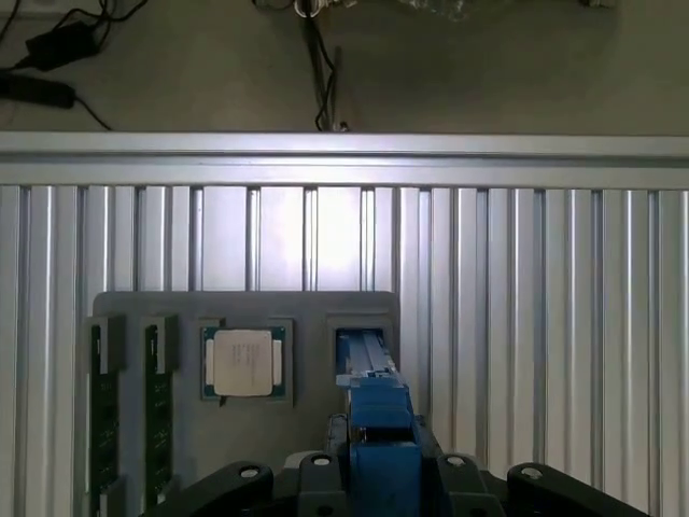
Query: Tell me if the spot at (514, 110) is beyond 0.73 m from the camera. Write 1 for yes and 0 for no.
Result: 1
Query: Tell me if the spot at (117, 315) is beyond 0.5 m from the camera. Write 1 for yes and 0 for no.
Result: 0
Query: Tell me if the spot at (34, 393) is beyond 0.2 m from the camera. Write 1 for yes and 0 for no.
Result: 1
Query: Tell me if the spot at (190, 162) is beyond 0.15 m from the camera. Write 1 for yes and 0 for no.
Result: 1
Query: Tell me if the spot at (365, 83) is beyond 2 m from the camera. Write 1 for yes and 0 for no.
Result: 0
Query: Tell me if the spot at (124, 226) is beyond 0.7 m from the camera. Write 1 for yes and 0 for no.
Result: 0
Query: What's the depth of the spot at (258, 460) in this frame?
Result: 0.281 m
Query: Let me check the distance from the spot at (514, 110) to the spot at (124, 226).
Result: 1.120 m
